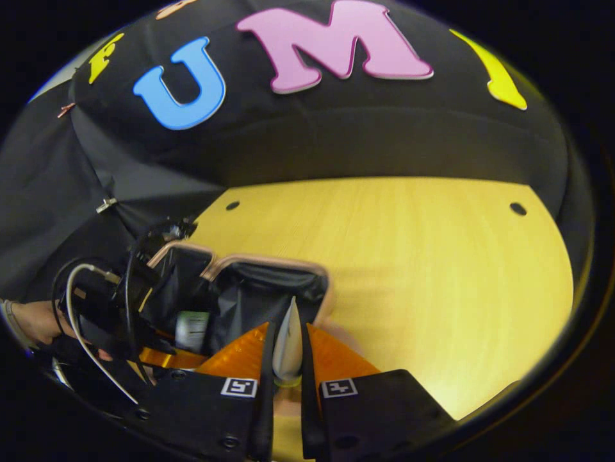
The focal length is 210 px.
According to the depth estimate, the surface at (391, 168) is 51.0 centimetres from the camera.
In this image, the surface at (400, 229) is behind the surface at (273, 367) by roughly 32.3 centimetres.
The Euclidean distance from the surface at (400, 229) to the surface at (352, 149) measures 25.9 centimetres.
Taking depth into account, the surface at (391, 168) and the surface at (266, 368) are 57.0 centimetres apart.
